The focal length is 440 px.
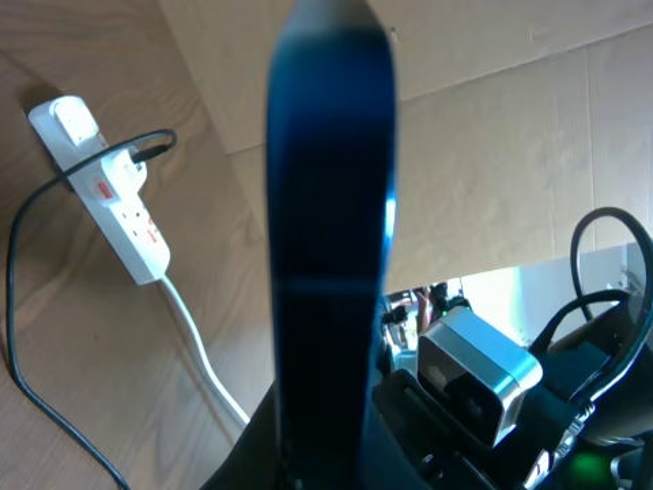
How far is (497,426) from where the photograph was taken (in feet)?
0.588

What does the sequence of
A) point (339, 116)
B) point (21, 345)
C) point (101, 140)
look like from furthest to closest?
point (101, 140) > point (21, 345) > point (339, 116)

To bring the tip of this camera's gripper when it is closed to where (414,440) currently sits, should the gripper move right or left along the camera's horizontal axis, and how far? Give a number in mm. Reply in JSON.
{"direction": "right", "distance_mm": 43}

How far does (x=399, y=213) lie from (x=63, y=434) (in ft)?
2.351

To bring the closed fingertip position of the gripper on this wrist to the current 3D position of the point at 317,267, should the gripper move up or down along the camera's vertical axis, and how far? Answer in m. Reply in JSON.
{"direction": "up", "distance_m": 0.031}

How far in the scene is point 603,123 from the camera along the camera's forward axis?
79.1 centimetres

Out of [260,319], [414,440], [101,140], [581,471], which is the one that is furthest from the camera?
[260,319]

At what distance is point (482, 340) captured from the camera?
0.175 m

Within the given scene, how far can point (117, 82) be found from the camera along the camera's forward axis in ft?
1.871

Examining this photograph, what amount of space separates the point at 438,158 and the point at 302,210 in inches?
33.66

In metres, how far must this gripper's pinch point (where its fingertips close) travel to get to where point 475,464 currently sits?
0.150

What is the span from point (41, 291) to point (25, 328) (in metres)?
0.037

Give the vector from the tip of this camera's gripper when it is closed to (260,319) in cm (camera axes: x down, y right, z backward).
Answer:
(10.6, -12.2, -73.8)

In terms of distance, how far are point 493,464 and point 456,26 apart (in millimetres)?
717

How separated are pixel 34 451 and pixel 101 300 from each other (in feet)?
0.487

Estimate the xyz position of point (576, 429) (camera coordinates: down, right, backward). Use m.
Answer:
(0.091, 0.123, -0.218)

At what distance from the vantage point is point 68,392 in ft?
1.207

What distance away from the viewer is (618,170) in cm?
83.5

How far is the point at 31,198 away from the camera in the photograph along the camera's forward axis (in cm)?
38.2

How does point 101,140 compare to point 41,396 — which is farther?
point 101,140

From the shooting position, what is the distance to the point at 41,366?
13.76 inches

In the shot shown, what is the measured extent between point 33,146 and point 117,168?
0.074 m

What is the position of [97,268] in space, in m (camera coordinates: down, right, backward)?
(0.024, -0.232, -0.442)

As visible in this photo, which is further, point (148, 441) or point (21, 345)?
point (148, 441)

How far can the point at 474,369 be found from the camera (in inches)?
6.66

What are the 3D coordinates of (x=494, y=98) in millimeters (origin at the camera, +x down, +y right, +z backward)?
(-261, 299, -790)

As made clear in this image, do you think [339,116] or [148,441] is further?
[148,441]
